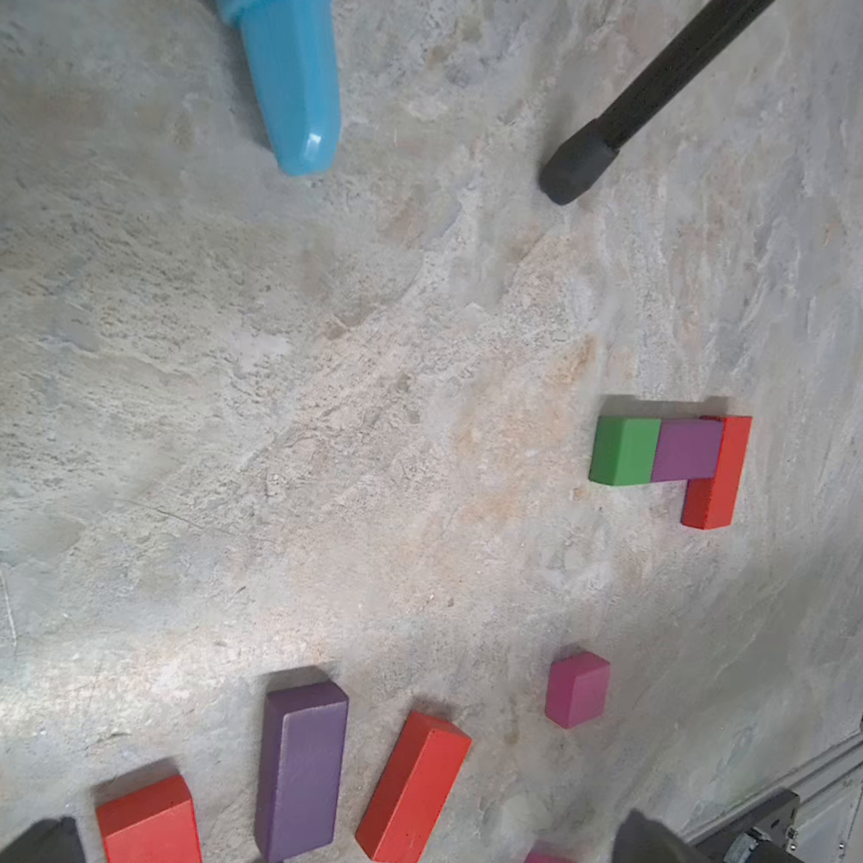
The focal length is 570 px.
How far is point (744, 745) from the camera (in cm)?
45.7
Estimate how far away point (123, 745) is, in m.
0.189
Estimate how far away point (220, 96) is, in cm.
16.0
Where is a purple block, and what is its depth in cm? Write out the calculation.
Position in the image: (307, 713)
Opposite edges: (292, 856), (309, 686)
Apparent span = √((309 − 292)² + (856 − 686)²) = 171 px
Physical span ≈ 6.2 cm
Depth = focal length × physical span ÷ apparent span = 570 × 6.2 ÷ 171 = 20.7 cm
